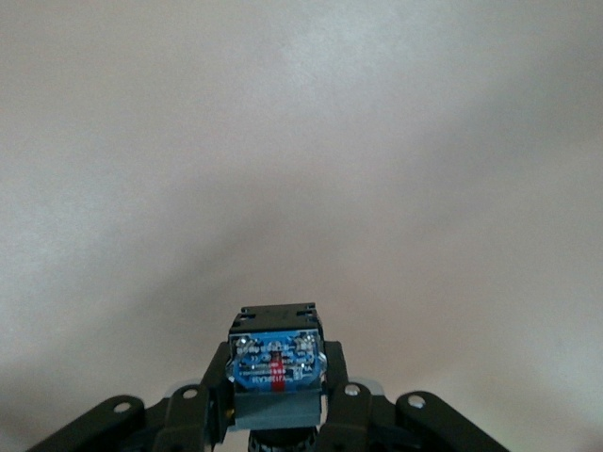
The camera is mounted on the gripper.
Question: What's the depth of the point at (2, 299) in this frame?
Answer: about 34.9cm

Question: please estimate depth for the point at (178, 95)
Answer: about 31.3cm

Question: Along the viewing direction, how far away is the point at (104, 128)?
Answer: about 31.6cm

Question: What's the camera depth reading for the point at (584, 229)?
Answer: about 37.2cm

